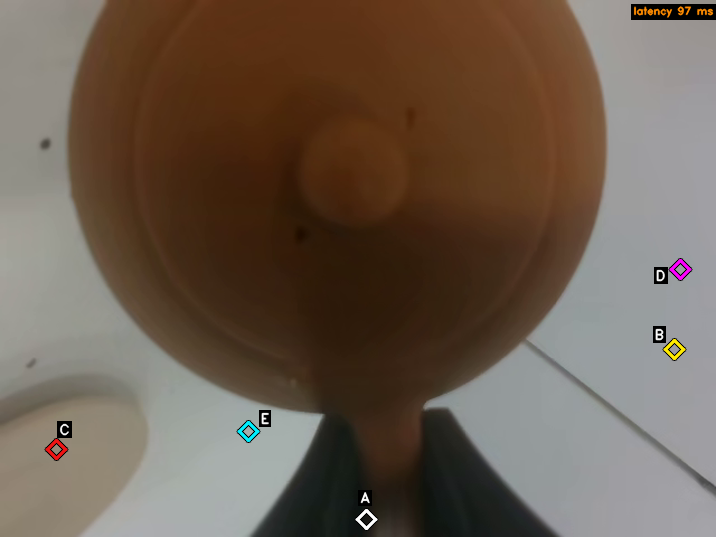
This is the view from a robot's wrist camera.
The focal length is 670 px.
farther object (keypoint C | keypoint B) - keypoint B
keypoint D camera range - 31.4cm
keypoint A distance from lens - 10.3cm
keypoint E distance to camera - 39.5cm
